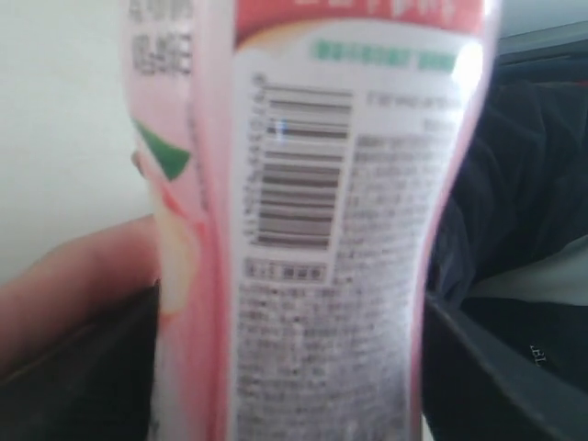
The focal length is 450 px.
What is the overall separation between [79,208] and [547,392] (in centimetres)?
20.4

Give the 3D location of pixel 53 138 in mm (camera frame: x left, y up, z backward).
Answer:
(109, 28, -208)

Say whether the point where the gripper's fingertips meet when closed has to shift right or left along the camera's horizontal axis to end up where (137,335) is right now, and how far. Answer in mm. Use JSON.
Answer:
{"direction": "left", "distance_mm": 33}

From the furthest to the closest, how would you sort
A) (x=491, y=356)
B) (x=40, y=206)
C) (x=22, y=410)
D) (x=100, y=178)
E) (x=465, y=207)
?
(x=465, y=207)
(x=100, y=178)
(x=40, y=206)
(x=491, y=356)
(x=22, y=410)

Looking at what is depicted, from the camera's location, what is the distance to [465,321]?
0.322 ft

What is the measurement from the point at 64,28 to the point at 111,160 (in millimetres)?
64

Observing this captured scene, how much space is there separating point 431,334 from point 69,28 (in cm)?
20.8

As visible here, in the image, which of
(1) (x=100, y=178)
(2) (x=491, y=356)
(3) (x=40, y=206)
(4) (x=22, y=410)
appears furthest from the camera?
(1) (x=100, y=178)

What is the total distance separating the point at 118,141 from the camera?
0.234 metres

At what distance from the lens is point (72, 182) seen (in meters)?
0.214

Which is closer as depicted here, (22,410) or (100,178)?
(22,410)

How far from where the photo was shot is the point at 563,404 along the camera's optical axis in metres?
0.069

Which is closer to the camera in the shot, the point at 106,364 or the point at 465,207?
the point at 106,364

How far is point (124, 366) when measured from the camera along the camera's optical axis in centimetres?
8.8

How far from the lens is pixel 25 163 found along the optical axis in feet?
0.650

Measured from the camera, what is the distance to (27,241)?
19.8 centimetres

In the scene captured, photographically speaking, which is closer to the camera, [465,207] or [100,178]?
[100,178]

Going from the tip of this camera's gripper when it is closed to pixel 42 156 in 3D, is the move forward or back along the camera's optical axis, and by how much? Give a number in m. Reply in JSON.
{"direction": "forward", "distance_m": 0.084}

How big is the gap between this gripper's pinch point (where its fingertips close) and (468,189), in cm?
29.1

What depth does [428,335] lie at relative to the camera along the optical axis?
0.105 metres

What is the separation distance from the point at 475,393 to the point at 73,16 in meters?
0.226

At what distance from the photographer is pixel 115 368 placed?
8.3cm

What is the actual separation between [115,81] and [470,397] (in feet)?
0.709

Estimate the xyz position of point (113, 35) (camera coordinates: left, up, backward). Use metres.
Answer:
(0.091, 0.084, -0.233)

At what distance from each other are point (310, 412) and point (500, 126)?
40.4 centimetres

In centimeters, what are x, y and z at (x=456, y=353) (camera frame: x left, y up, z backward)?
(-3.3, -3.1, -9.2)

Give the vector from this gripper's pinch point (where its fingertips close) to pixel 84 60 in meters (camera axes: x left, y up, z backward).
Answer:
(0.102, 0.100, -0.101)
